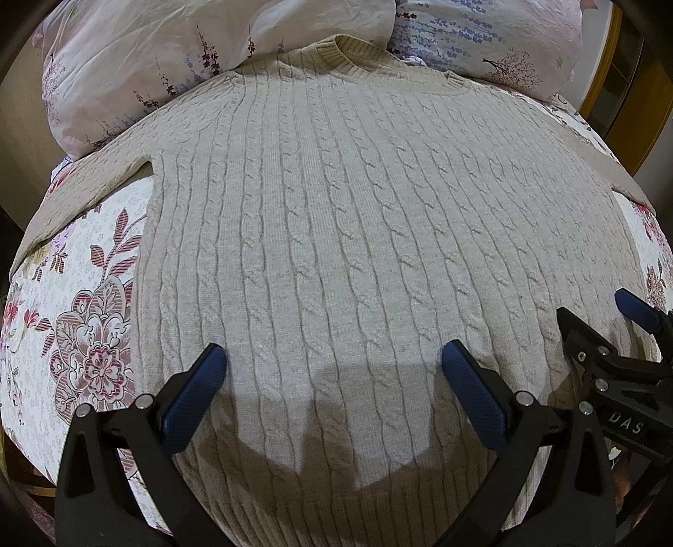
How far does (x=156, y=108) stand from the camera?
0.232 meters

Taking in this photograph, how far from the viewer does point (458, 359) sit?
10.4 centimetres

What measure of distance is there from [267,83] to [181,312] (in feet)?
0.983

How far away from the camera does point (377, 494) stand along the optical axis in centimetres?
9.3

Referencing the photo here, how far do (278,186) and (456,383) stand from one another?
0.165 meters

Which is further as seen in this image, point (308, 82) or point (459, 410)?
point (308, 82)

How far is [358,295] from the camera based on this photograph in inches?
5.42

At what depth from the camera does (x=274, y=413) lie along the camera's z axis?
111 mm

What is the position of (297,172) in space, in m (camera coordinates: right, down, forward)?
(-0.032, -0.078, 0.179)

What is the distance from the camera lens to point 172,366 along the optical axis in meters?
0.115

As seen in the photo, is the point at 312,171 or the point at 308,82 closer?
the point at 312,171

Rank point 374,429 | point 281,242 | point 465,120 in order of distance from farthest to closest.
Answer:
point 465,120 → point 281,242 → point 374,429

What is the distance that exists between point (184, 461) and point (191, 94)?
39.1 centimetres

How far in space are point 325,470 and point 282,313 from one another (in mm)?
85

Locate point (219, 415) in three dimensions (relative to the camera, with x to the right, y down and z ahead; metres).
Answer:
(-0.062, 0.070, 0.108)

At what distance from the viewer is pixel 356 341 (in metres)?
0.127

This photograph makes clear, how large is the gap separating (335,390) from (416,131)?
0.231 m

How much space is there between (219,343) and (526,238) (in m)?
0.216

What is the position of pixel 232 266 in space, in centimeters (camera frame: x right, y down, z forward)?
(-6.3, -0.7, 14.3)

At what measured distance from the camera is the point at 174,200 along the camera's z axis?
0.547ft

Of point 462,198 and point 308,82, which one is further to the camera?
point 308,82

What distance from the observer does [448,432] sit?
106 millimetres

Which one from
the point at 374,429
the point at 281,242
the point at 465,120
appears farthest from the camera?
the point at 465,120
